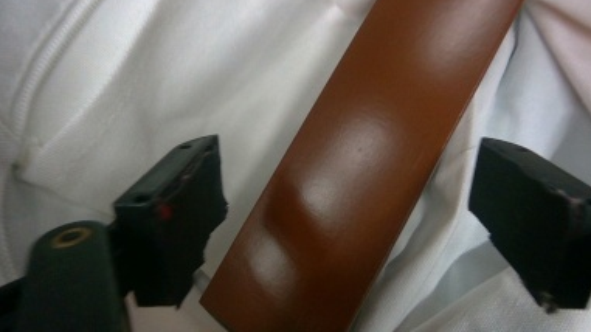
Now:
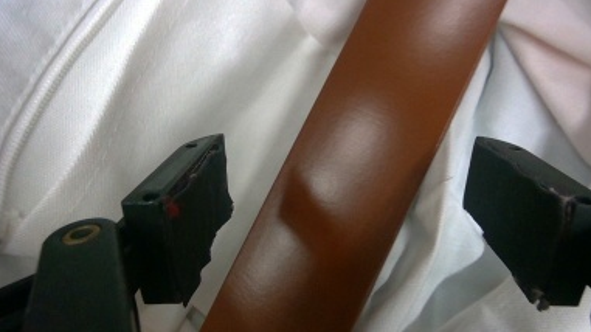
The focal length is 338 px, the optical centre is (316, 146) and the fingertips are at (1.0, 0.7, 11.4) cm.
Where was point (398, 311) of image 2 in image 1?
[412, 285]
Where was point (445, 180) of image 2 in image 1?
[468, 149]
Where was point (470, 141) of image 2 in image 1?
[491, 118]
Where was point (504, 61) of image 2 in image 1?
[529, 38]
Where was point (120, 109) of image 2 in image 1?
[146, 49]
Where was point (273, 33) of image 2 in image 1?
out of view
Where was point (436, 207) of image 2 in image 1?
[458, 175]
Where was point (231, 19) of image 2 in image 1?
out of view
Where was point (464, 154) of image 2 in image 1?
[485, 129]
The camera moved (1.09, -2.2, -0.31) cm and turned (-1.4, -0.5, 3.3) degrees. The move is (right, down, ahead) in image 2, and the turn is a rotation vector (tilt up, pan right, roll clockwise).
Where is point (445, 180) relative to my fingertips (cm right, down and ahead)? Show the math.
In image 1: (468, 149)
Lens distortion: small
With the camera's turn undone = (468, 149) rotated by (1.4, 0.5, -3.3) degrees = (471, 132)
Parallax in y = 132 - 180 = -48 px
Pixels from centre = 132 - 146 = -14 px
Depth = (focal length * move down - pixels from centre * move ahead) / parallax = (338 * (-2.2) - (-14) * (-0.31)) / (-48) = (-743.6 - 4.34) / (-48) = -747.94 / (-48) = 15.6 cm
Right of the camera = (x - centre x) * depth / focal length = (445 - 316) * 15.6 / 338 = 6.0 cm
Down from the camera = (y - centre y) * depth / focal length = (180 - 146) * 15.6 / 338 = 1.6 cm
From the fingertips = (right, down, depth) - fingertips = (6.0, 1.6, 15.6) - (1.0, 0.7, 11.4) = (5.0, 0.9, 4.2) cm
Would the fingertips close on that exact spot? no
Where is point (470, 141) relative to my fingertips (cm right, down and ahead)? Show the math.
In image 1: (491, 118)
Lens distortion: small
With the camera's turn undone = (491, 118) rotated by (1.4, 0.5, -3.3) degrees = (493, 99)
Parallax in y = 99 - 141 = -42 px
Pixels from centre = 99 - 146 = -47 px
Depth = (focal length * move down - pixels from centre * move ahead) / parallax = (338 * (-2.2) - (-47) * (-0.31)) / (-42) = (-743.6 - 14.57) / (-42) = -758.17 / (-42) = 18.1 cm
Right of the camera = (x - centre x) * depth / focal length = (470 - 316) * 18.1 / 338 = 8.2 cm
Down from the camera = (y - centre y) * depth / focal length = (141 - 146) * 18.1 / 338 = -0.3 cm
From the fingertips = (right, down, depth) - fingertips = (8.2, -0.3, 18.1) - (1.0, 0.7, 11.4) = (7.2, -1.0, 6.7) cm
Would the fingertips close on that exact spot? no
